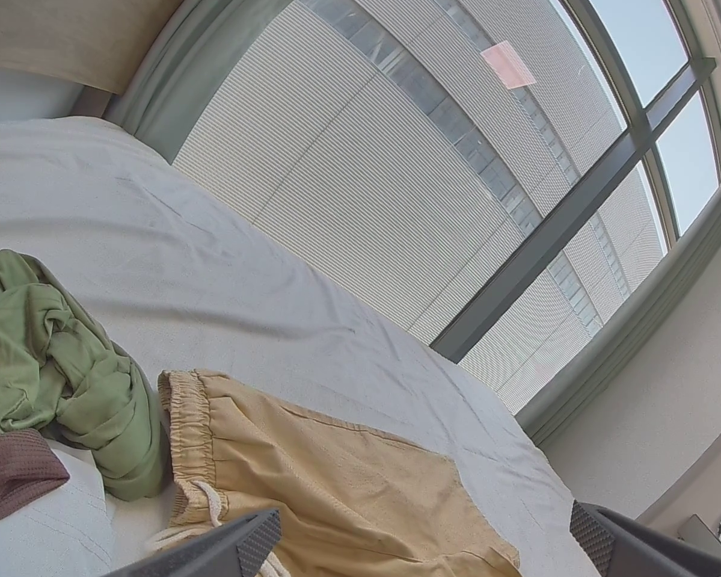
Q1. Find the depth of point (x=536, y=257).
A1. 1187 millimeters.

Q2. For this image, determine the depth of point (x=684, y=438).
A2. 1050 millimeters.

Q3. point (x=658, y=147) further than 380 millimeters from cam
A3. Yes.

Q4. If I'm looking through this camera, how far away is point (x=536, y=111)?
A4. 1015 millimeters.

